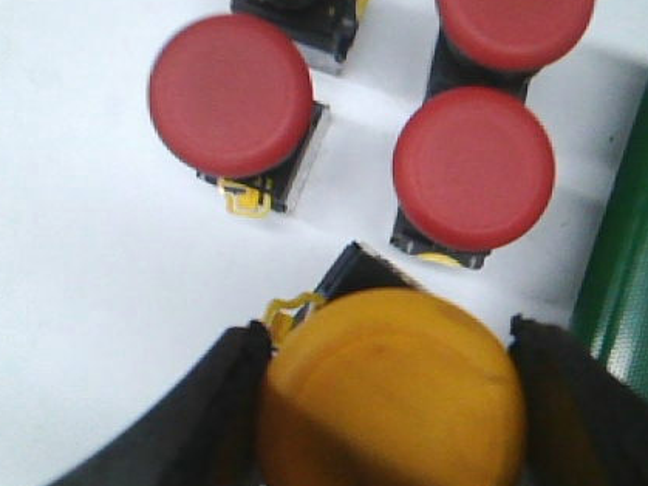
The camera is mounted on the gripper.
Would pixel 467,243 be more than 7.1 cm from the camera in this shot?
Yes
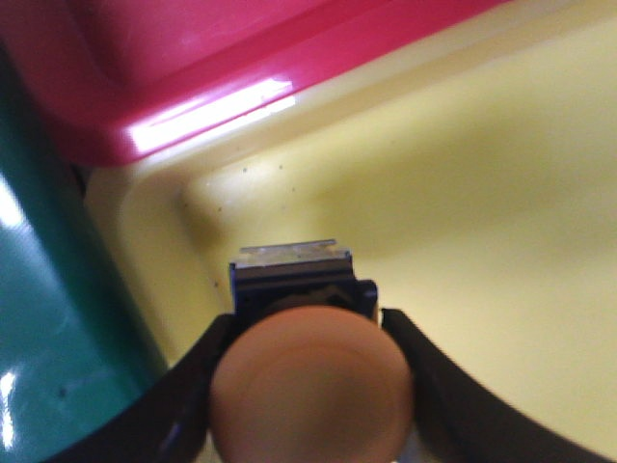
Would pixel 35,406 be more than 20 cm from the camera in this shot?
No
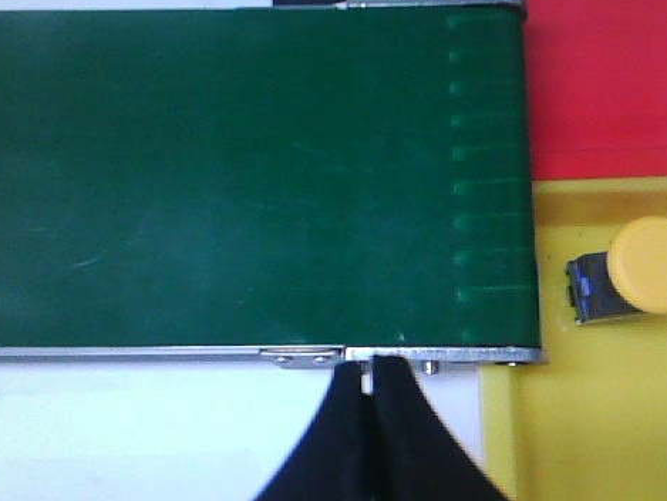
Would pixel 238,140 be more than 60 cm from the camera in this shot?
No
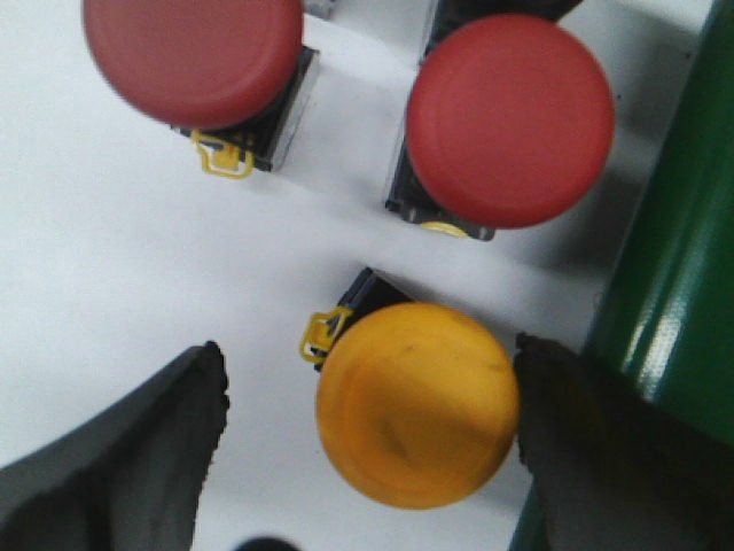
Would pixel 153,268 be more than 10 cm from the camera in this shot?
Yes
